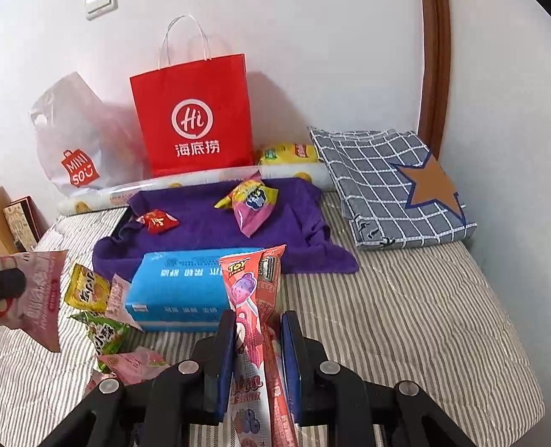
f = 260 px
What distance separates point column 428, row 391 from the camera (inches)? ~7.9 in
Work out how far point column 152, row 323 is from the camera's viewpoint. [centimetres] ~25.6 cm
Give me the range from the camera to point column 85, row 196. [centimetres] ~47.9 cm
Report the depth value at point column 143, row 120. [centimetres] ~45.8 cm
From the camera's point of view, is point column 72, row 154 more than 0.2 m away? Yes
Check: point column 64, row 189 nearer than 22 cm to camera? No
